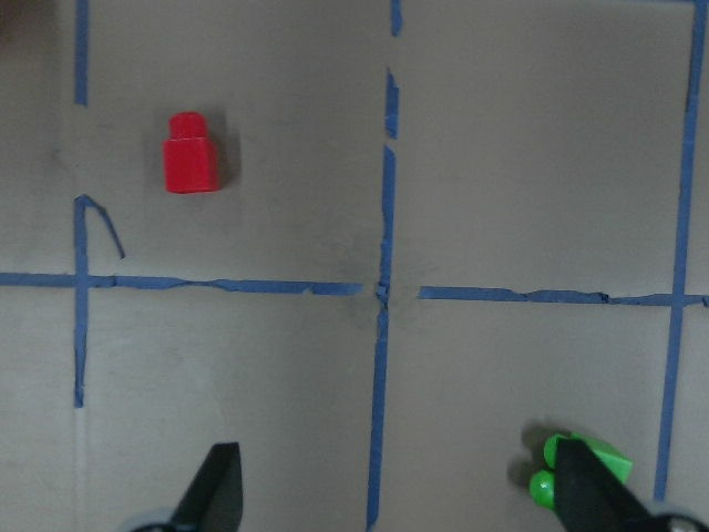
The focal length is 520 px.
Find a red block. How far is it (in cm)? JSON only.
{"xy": [188, 150], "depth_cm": 36.7}
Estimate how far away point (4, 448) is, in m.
0.418
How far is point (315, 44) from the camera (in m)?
0.393
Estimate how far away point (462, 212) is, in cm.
40.7
